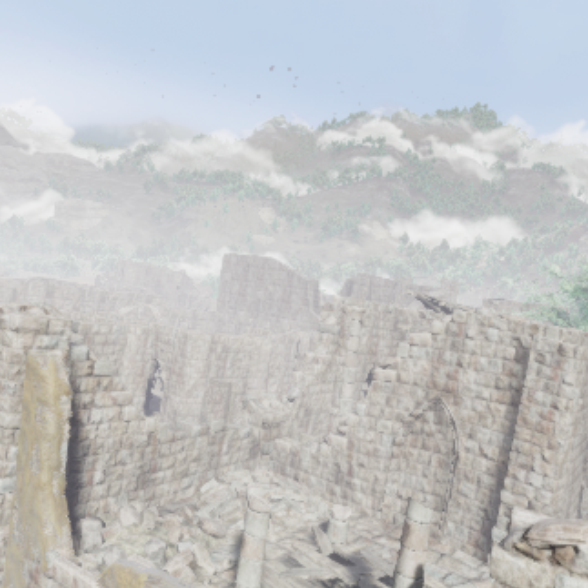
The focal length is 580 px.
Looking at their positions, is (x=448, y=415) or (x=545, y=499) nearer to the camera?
(x=545, y=499)

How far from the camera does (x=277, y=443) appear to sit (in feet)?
69.5

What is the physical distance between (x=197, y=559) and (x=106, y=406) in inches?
180

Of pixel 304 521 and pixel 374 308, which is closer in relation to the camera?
pixel 304 521

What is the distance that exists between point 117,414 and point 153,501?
10.8 ft

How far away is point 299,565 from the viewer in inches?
580

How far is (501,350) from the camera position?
55.3 ft

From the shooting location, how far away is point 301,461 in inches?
808

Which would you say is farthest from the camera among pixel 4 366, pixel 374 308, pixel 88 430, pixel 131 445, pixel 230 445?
pixel 374 308

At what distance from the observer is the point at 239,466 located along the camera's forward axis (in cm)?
2051

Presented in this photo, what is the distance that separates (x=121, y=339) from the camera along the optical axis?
88.7 feet

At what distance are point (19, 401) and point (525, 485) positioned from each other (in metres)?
13.0

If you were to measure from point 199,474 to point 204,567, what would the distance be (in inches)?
201

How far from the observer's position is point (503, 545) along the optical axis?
722 centimetres

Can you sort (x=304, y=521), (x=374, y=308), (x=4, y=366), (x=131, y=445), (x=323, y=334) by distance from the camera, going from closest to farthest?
(x=4, y=366), (x=131, y=445), (x=304, y=521), (x=323, y=334), (x=374, y=308)

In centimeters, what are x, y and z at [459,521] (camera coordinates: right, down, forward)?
(488, 670, 1698)

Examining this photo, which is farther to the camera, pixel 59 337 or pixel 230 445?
pixel 230 445

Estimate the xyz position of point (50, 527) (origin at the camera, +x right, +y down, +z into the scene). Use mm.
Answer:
(-5262, 5074, 12832)

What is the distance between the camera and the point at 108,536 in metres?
14.3

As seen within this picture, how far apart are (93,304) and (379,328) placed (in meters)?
32.3

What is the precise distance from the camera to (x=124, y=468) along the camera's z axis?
644 inches

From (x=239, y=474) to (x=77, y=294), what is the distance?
118 feet

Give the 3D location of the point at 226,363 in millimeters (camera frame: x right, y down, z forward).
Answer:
(-3690, 3912, 32510)
